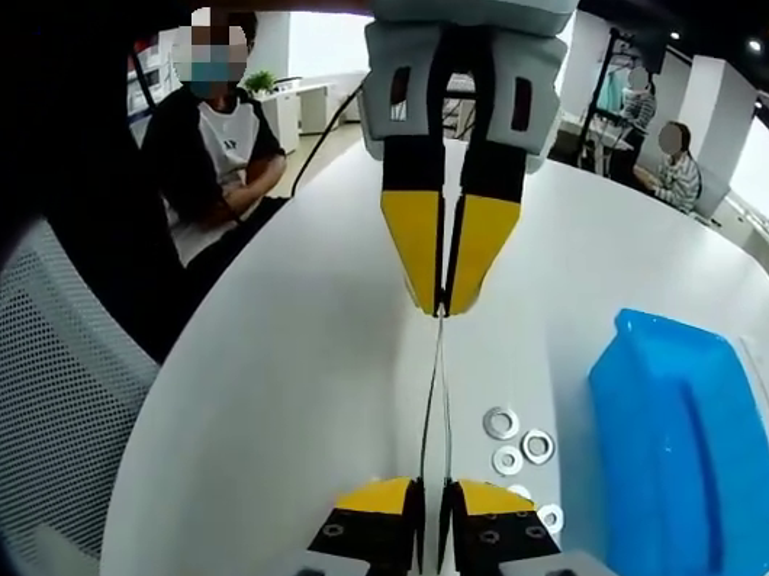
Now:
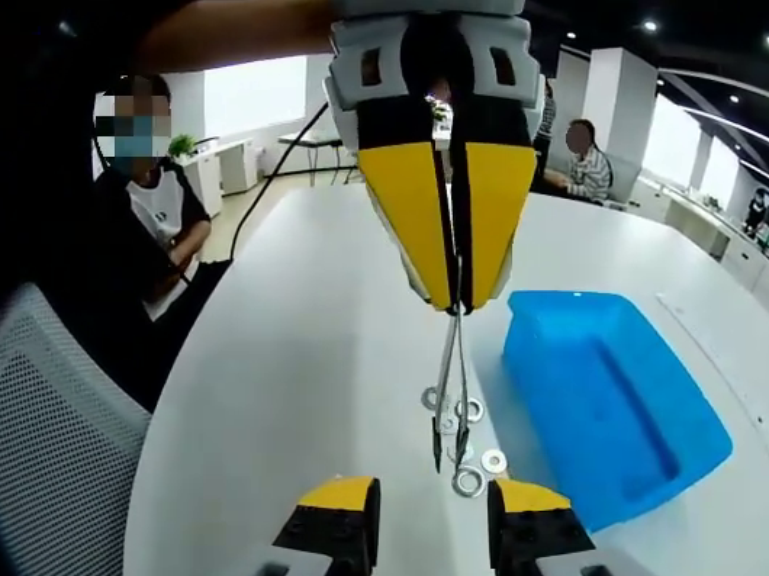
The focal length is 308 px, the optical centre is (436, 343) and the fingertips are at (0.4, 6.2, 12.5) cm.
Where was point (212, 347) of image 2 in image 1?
[241, 301]
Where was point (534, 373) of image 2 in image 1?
[622, 409]
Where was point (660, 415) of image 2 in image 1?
[725, 489]
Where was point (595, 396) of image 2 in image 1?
[675, 452]
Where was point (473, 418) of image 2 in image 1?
[538, 458]
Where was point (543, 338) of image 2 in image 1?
[643, 370]
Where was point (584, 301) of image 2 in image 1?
[689, 335]
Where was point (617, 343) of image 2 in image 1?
[707, 392]
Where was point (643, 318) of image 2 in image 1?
[741, 370]
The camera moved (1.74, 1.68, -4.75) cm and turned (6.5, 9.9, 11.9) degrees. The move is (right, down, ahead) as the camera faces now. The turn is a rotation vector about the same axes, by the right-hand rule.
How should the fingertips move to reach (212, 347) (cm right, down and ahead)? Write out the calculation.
Match in image 1: (241, 301)
Lens distortion: too large to triangulate
Estimated depth ≈ 21.5 cm
Right of the camera ≈ -19.3 cm
Down from the camera ≈ 0.4 cm
From the fingertips = (right, down, depth) − fingertips = (-19.3, 0.4, 21.5) − (0.4, 6.2, 12.5) = (-19.7, -5.8, 9.0) cm
Between the fingers? no
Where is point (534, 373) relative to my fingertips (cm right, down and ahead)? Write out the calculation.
Match in image 1: (622, 409)
Lens distortion: too large to triangulate
Estimated depth ≈ 18.9 cm
Right of the camera ≈ 6.3 cm
Down from the camera ≈ 1.9 cm
From the fingertips = (right, down, depth) − fingertips = (6.3, 1.9, 18.9) − (0.4, 6.2, 12.5) = (5.9, -4.3, 6.4) cm
Between the fingers? no
